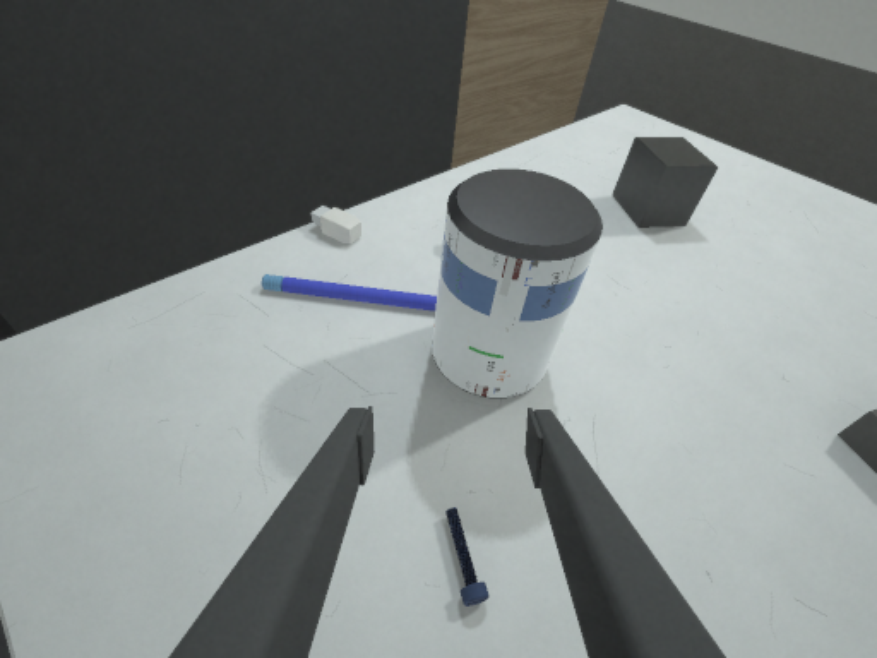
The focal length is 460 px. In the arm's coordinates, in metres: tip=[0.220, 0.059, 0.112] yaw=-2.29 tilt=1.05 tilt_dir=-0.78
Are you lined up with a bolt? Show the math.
Bolt: pixel (466, 564)
Where the gripper would land if lowered vertically: (429, 537)
Error right in the picture ≈ 0.016 m
Error up in the picture ≈ -0.014 m
Picture right, in the arm's axes = (cos(yaw), sin(yaw)) = (cos(-2.29), sin(-2.29)) = (-0.659, -0.752)
Picture up, in the arm's axes = (-sin(yaw), cos(yaw)) = (0.752, -0.659)
Move = error right * picture right + error up * picture up = 0.016 * (-0.659, -0.752) + (-0.014) * (0.752, -0.659) = (-0.021, -0.003) m
Goal = tip + move = (0.220, 0.059) + (-0.021, -0.003) = (0.199, 0.056) m
Distance to move = sqrt((-0.021)^2 + (-0.003)^2) = 0.021 m
Lined up (within 0.02 m)? 0.021 >= 0.02, so no
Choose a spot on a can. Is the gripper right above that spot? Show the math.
Can: pixel (509, 278)
Where the gripper would land if lowered vertically: (429, 537)
Error right in the picture ≈ 0.026 m
Error up in the picture ≈ 0.079 m
Picture right, in the arm's axes = (cos(yaw), sin(yaw)) = (cos(-2.29), sin(-2.29)) = (-0.659, -0.752)
Picture up, in the arm's axes = (-sin(yaw), cos(yaw)) = (0.752, -0.659)
Move = error right * picture right + error up * picture up = 0.026 * (-0.659, -0.752) + 0.079 * (0.752, -0.659) = (0.042, -0.072) m
Goal = tip + move = (0.220, 0.059) + (0.042, -0.072) = (0.262, -0.013) m
Distance to move = sqrt(0.042^2 + (-0.072)^2) = 0.083 m
Lined up (within 0.02 m)? 0.083 >= 0.02, so no
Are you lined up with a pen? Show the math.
Pen: pixel (350, 292)
Where the gripper would land if lowered vertically: (429, 537)
Error right in the picture ≈ -0.060 m
Error up in the picture ≈ 0.154 m
Picture right, in the arm's axes = (cos(yaw), sin(yaw)) = (cos(-2.29), sin(-2.29)) = (-0.659, -0.752)
Picture up, in the arm's axes = (-sin(yaw), cos(yaw)) = (0.752, -0.659)
Move = error right * picture right + error up * picture up = -0.060 * (-0.659, -0.752) + 0.154 * (0.752, -0.659) = (0.155, -0.056) m
Goal = tip + move = (0.220, 0.059) + (0.155, -0.056) = (0.375, 0.003) m
Distance to move = sqrt(0.155^2 + (-0.056)^2) = 0.165 m
Lined up (within 0.02 m)? 0.165 >= 0.02, so no
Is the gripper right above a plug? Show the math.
Plug: pixel (338, 223)
Where the gripper would land if lowered vertically: (429, 537)
Error right in the picture ≈ -0.079 m
Error up in the picture ≈ 0.222 m
Picture right, in the arm's axes = (cos(yaw), sin(yaw)) = (cos(-2.29), sin(-2.29)) = (-0.659, -0.752)
Picture up, in the arm's axes = (-sin(yaw), cos(yaw)) = (0.752, -0.659)
Move = error right * picture right + error up * picture up = -0.079 * (-0.659, -0.752) + 0.222 * (0.752, -0.659) = (0.219, -0.087) m
Goal = tip + move = (0.220, 0.059) + (0.219, -0.087) = (0.439, -0.028) m
Distance to move = sqrt(0.219^2 + (-0.087)^2) = 0.236 m
Lined up (within 0.02 m)? 0.236 >= 0.02, so no
